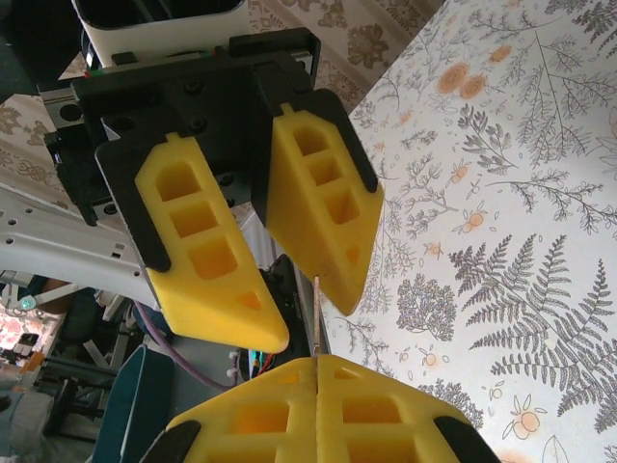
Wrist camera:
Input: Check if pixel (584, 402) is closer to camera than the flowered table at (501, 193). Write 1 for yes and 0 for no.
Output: 1
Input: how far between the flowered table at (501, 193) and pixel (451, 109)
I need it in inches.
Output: 5.4 inches
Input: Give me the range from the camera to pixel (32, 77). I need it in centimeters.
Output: 16.8 centimeters
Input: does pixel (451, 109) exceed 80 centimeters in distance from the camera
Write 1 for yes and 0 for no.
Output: 0
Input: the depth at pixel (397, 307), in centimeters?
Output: 34.7 centimeters
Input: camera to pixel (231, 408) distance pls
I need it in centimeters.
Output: 6.8 centimeters
